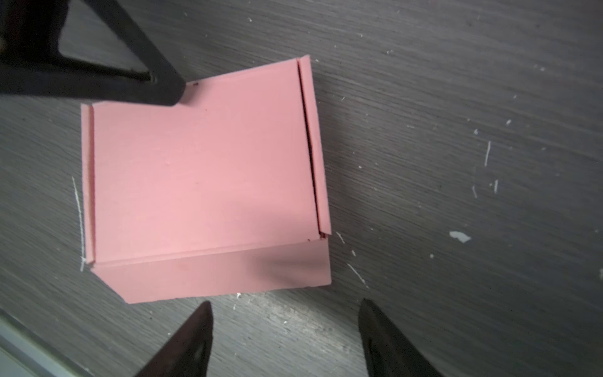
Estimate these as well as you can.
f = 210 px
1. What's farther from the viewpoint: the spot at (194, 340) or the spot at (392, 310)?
the spot at (392, 310)
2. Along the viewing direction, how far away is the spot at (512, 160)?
13.9 centimetres
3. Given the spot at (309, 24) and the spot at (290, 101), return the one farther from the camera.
the spot at (309, 24)
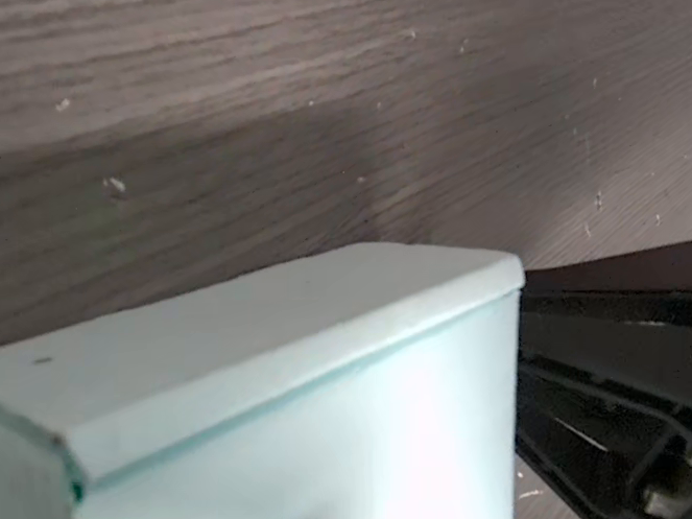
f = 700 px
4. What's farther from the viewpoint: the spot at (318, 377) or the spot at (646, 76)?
the spot at (646, 76)
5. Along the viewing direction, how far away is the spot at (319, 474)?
9.8 centimetres
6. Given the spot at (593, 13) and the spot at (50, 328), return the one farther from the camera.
the spot at (593, 13)
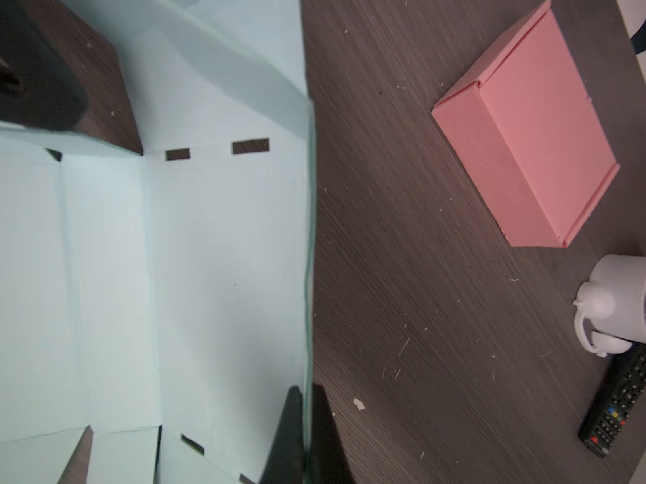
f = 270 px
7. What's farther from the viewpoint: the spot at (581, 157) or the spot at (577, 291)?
the spot at (577, 291)
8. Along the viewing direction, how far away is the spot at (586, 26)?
30.4 centimetres
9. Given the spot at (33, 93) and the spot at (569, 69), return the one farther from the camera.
the spot at (569, 69)
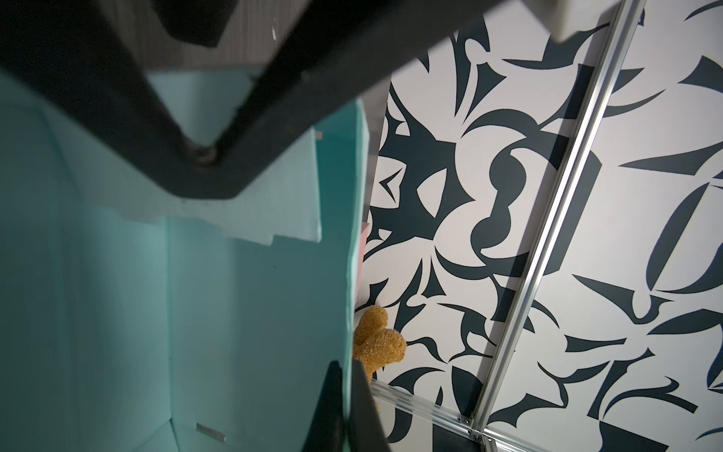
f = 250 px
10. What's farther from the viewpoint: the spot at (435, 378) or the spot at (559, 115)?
the spot at (435, 378)
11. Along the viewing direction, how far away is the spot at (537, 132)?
57.9 centimetres
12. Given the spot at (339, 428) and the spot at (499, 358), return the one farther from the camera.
the spot at (499, 358)
